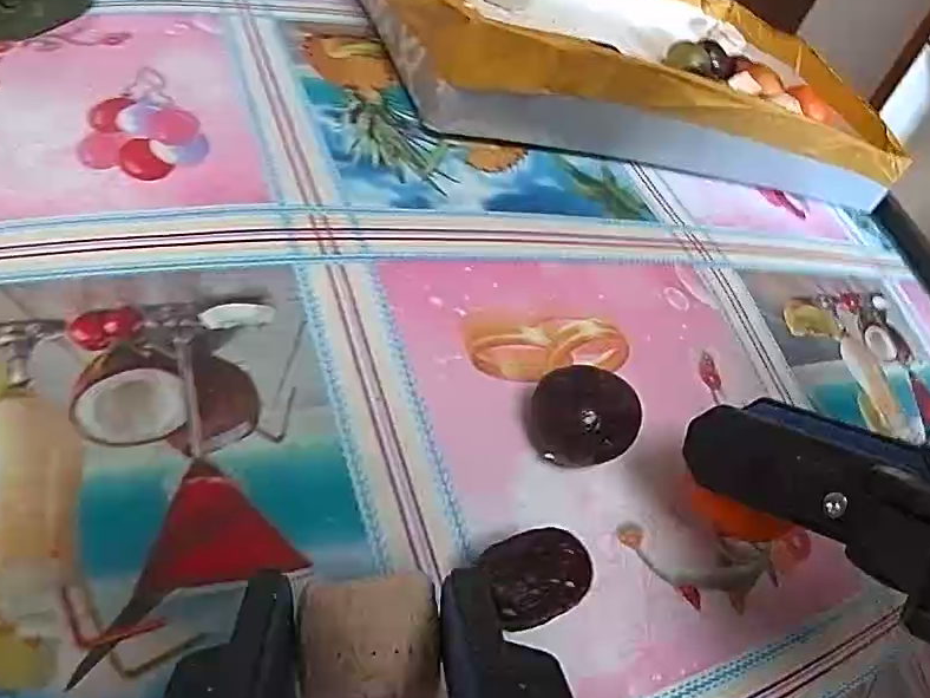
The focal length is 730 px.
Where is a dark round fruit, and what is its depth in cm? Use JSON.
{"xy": [583, 411], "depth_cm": 16.2}
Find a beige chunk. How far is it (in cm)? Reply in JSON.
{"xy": [367, 635], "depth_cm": 11.8}
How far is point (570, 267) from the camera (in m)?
0.219
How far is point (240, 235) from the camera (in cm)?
18.9
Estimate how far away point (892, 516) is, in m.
0.103
